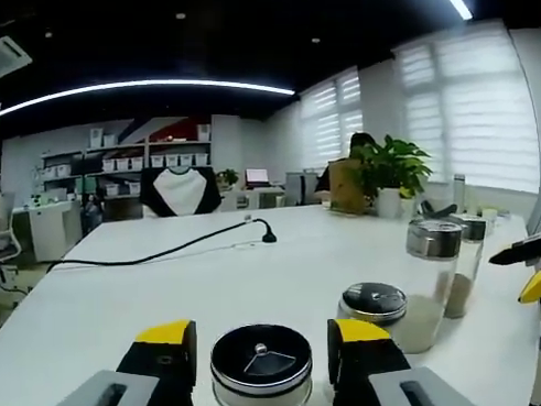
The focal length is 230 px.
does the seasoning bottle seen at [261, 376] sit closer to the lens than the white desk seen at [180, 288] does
Yes
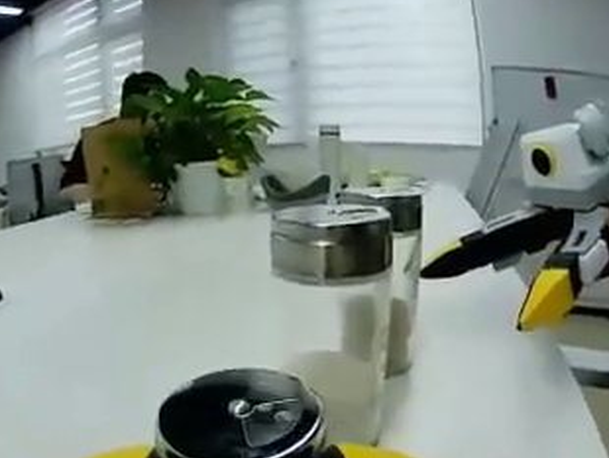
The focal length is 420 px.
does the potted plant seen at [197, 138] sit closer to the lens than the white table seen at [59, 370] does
No
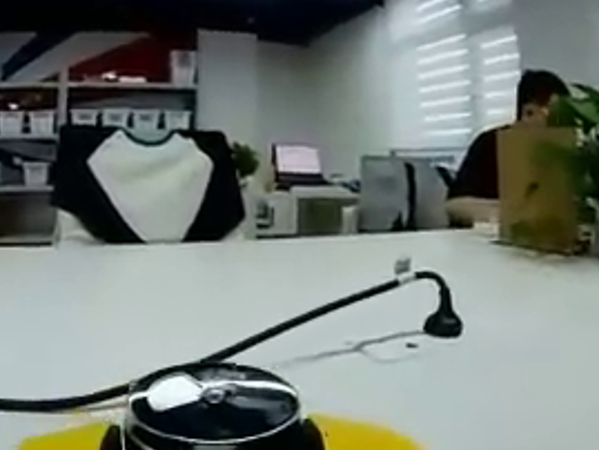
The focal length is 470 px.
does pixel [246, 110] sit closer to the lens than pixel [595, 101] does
No
